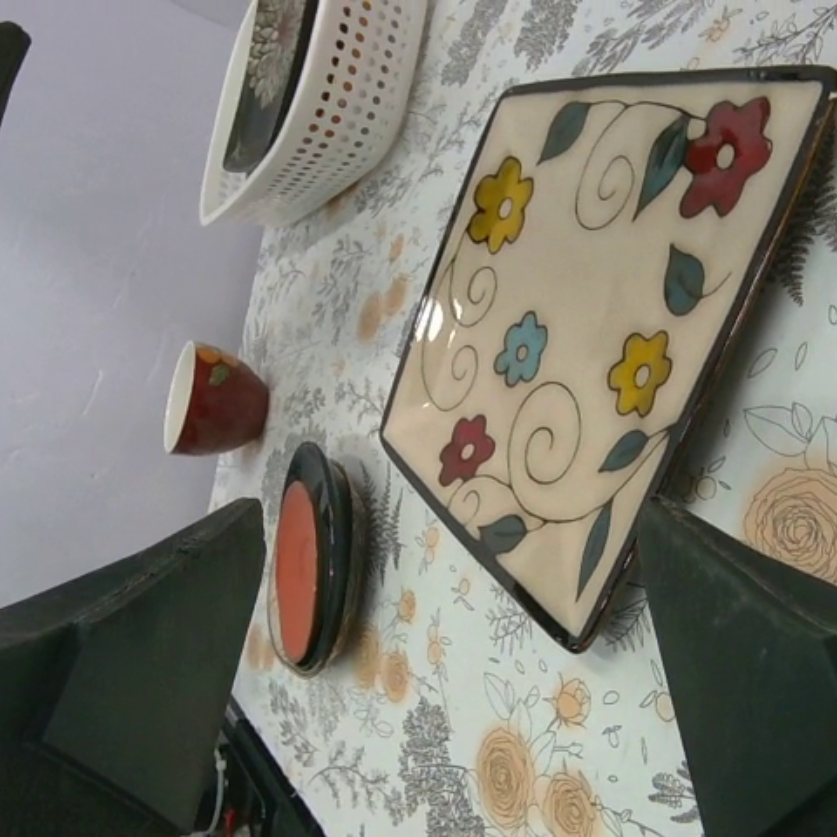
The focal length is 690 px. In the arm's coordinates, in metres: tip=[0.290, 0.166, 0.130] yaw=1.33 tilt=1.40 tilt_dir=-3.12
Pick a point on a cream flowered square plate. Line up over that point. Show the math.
Cream flowered square plate: pixel (625, 204)
Spot straight below the gripper: (773, 568)
Gap right in the image ~ -0.029 m
Gap up in the image ~ 0.151 m
Image right, in the arm's axes = (cos(yaw), sin(yaw)) = (cos(1.33), sin(1.33)) = (0.238, 0.971)
Image up, in the arm's axes = (-sin(yaw), cos(yaw)) = (-0.971, 0.238)
Move = gap right * image right + gap up * image up = -0.029 * (0.238, 0.971) + 0.151 * (-0.971, 0.238) = (-0.154, 0.008) m
Goal = tip + move = (0.290, 0.166) + (-0.154, 0.008) = (0.136, 0.174) m
Distance to move = sqrt((-0.154)**2 + 0.008**2) = 0.154 m
Lined up to begin with (within 0.02 m)? 0.154 >= 0.02, so no
